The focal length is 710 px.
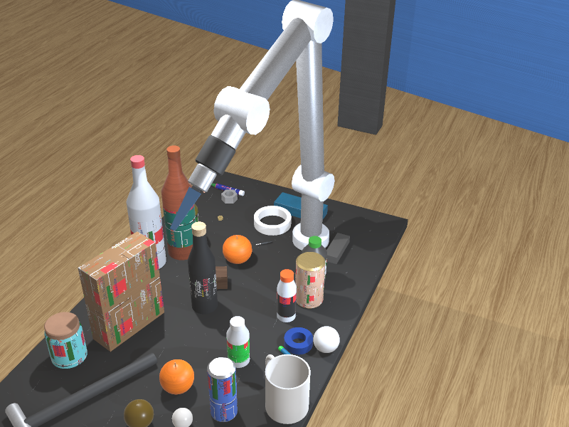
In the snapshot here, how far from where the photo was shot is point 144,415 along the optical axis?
1.336 m

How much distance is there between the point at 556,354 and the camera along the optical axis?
2.433 m

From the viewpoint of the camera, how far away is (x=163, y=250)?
1.735m

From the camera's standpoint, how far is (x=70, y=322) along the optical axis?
1.453 meters

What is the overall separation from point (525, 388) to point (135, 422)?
4.783 ft

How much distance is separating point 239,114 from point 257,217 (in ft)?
2.014

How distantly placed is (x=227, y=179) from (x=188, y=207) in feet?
2.562

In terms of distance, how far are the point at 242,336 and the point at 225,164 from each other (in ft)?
1.210

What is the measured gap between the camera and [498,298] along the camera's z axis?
8.703 feet

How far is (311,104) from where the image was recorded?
5.074 feet

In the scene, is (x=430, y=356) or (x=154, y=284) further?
(x=430, y=356)

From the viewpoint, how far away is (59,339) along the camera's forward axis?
1.430 m

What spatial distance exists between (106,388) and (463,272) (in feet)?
5.619

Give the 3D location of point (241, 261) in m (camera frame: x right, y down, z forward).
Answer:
(-0.105, 0.118, 1.735)

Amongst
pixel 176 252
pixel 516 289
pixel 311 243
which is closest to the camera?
pixel 311 243

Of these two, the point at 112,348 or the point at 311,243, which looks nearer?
the point at 112,348

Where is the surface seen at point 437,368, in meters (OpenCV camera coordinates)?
(0.515, 0.519, 2.376)

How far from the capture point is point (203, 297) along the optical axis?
5.207 feet

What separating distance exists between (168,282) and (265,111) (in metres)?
0.572

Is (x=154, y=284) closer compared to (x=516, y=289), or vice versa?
(x=154, y=284)

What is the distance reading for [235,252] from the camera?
1718 mm

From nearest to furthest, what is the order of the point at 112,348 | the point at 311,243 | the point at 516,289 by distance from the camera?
the point at 112,348 < the point at 311,243 < the point at 516,289

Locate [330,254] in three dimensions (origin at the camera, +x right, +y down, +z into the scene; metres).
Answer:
(0.114, 0.102, 1.763)
